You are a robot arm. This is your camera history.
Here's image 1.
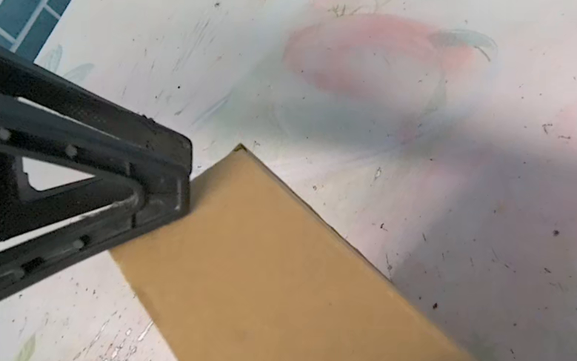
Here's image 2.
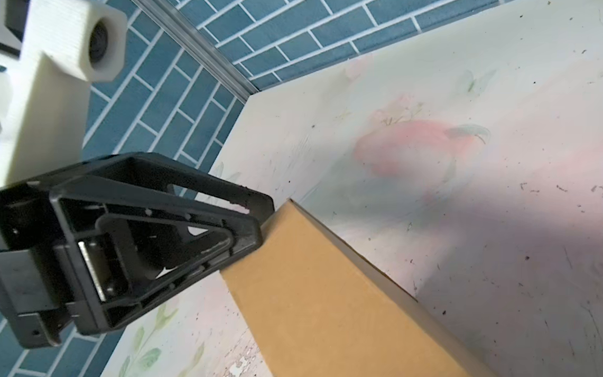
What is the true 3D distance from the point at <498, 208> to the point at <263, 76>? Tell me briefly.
Around 0.631 m.
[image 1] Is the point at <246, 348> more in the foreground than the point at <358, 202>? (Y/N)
Y.
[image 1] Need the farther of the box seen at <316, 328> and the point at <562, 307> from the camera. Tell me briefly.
The point at <562, 307> is farther.
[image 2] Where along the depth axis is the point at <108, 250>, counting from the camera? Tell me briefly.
Roughly 0.184 m.
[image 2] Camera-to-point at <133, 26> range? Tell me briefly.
The depth is 0.750 m.
